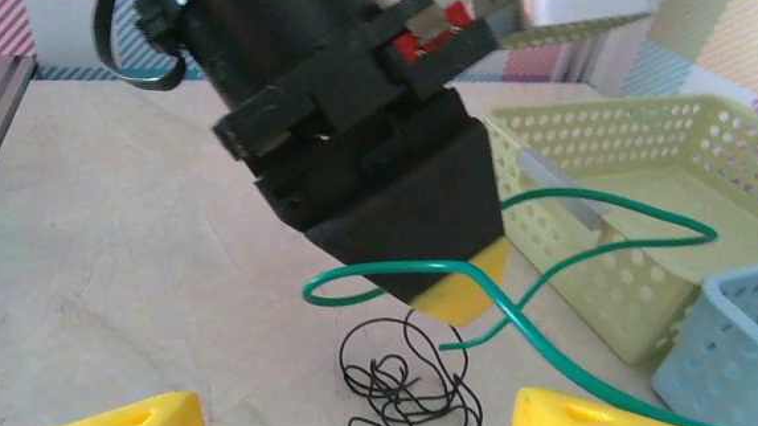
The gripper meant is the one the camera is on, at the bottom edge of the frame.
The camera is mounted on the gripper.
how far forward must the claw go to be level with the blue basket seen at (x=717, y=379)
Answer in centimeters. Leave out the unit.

13.5

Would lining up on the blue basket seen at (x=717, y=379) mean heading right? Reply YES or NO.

YES

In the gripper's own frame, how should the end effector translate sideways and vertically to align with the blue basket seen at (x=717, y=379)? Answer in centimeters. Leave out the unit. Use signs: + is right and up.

(18.8, -11.6)

